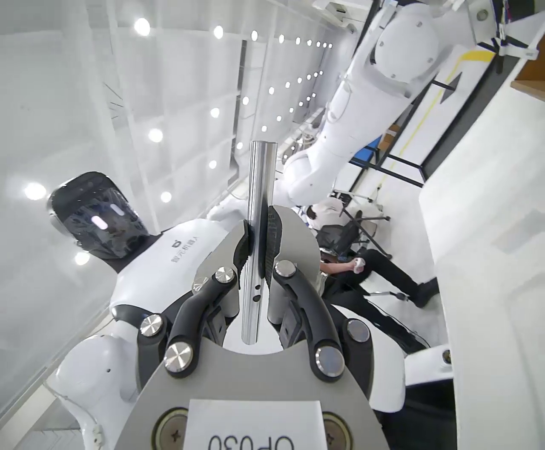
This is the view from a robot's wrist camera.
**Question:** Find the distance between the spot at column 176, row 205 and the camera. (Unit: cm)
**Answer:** 382.2 cm

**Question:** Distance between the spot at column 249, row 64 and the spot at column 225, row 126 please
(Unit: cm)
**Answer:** 123.6 cm

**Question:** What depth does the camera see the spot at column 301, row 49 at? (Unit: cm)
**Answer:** 461.3 cm

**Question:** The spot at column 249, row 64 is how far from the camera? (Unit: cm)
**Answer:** 379.9 cm

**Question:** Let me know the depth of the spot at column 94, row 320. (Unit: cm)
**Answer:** 276.5 cm

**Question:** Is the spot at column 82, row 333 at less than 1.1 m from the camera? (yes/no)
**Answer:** no

